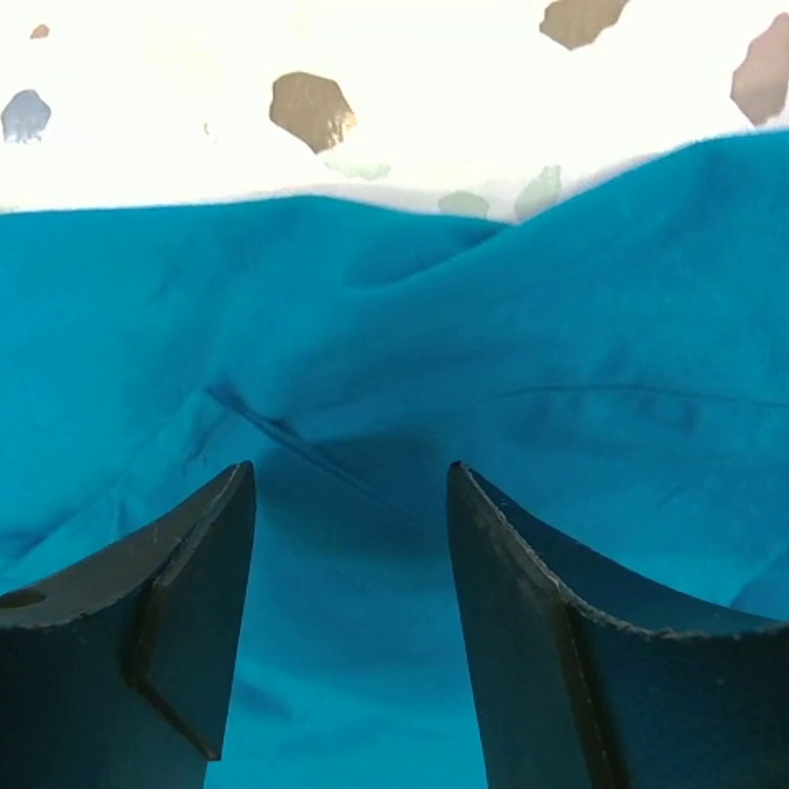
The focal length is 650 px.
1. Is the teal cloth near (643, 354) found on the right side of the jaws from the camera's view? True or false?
True
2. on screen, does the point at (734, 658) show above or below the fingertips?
Below.
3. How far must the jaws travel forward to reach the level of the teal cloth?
Approx. 0.017 m.
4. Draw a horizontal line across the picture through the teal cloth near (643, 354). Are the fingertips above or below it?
Below.
